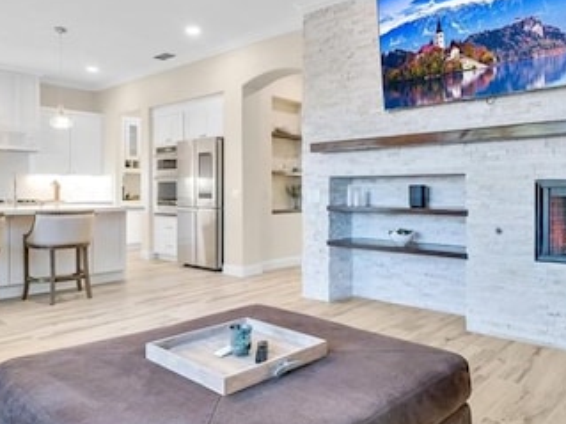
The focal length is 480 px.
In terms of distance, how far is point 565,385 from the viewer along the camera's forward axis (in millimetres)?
2633

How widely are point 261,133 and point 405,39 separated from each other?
2.84m

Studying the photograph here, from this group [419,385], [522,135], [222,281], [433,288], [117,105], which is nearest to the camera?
[419,385]

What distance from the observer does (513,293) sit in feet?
11.1

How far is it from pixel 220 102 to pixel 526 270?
4594 millimetres

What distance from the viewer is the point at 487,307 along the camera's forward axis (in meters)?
3.54

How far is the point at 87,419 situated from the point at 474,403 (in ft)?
6.32

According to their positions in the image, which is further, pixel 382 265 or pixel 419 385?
pixel 382 265

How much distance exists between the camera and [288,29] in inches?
211

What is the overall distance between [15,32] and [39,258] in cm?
271

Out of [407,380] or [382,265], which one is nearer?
[407,380]

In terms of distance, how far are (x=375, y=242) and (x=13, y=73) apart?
6.22 m

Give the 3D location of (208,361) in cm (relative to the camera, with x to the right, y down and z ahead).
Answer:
(-27, 54, 182)

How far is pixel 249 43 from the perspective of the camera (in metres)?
5.90

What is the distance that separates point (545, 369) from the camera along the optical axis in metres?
2.87

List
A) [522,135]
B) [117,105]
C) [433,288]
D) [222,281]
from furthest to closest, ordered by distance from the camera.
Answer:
[117,105] → [222,281] → [433,288] → [522,135]

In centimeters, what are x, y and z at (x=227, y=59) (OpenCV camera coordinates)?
(-70, -202, 622)

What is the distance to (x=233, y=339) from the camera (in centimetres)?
189

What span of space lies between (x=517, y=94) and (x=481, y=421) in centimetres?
226

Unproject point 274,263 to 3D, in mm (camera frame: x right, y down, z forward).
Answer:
(-92, 692, 6653)

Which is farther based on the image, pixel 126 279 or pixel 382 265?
pixel 126 279

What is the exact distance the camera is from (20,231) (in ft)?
16.8

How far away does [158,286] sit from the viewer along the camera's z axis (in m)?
5.61
